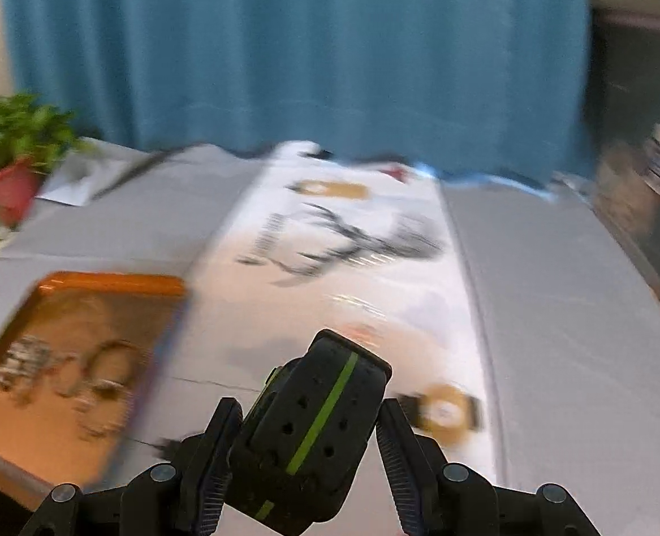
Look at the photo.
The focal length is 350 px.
Operator: At which pixel can you see the runner, and how far away, in centimeters?
Robot: 363,249, 42.4 cm
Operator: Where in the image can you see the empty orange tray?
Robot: Not in frame
Operator: How far are point 299,91 and point 198,345 from each other? In centimeters, please.
Robot: 53.1
Operator: What is the distance between the camera and point 568,161? In centimeters, please.
Robot: 59.6
